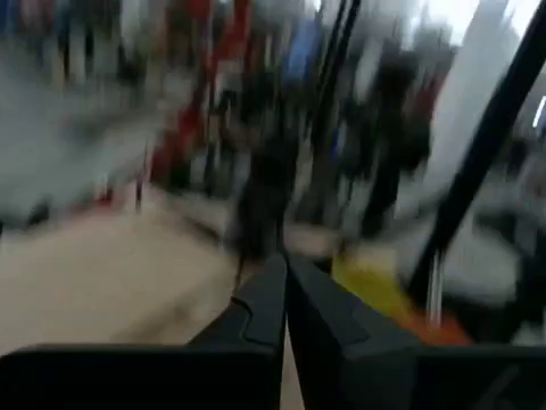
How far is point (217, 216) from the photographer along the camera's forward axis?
87.6 centimetres

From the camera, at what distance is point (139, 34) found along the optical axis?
4207 millimetres

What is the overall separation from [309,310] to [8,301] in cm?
58.2

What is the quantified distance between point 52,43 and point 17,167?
233.3 cm

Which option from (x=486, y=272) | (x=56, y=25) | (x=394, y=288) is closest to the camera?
(x=394, y=288)

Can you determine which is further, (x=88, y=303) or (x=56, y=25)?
(x=56, y=25)

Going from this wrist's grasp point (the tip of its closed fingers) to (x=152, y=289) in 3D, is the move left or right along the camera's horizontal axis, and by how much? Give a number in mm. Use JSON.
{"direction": "left", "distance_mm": 206}

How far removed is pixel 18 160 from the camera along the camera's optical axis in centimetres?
277.3

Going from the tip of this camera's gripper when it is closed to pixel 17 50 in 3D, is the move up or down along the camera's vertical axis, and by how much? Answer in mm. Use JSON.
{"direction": "up", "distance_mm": 1829}

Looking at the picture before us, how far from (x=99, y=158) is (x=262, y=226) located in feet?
9.339

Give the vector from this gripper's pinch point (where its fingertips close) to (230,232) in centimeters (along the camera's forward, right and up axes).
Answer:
(69.1, -9.9, -4.1)

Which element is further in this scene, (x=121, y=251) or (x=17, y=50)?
(x=17, y=50)

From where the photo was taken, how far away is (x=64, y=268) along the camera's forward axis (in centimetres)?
58.9

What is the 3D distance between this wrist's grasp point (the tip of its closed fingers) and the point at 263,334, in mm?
50

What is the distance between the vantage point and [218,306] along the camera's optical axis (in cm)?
60.9

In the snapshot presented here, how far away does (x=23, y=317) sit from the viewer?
483 millimetres

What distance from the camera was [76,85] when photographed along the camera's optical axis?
4354mm

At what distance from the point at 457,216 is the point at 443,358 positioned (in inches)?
29.76

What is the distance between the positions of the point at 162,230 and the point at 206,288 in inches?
8.04

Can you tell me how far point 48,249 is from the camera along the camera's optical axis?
24.35 inches

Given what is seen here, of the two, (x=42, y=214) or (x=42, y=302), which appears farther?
(x=42, y=214)

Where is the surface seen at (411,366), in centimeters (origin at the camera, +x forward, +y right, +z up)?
(4.0, 1.5, -1.7)

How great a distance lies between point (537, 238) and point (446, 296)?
22.5 cm

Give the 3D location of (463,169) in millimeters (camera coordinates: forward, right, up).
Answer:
(677, 342, 64)

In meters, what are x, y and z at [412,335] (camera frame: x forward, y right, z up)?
(0.063, 0.024, -0.022)

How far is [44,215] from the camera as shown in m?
0.690

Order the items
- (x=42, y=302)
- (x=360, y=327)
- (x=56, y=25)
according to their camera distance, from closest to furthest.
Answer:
(x=360, y=327)
(x=42, y=302)
(x=56, y=25)
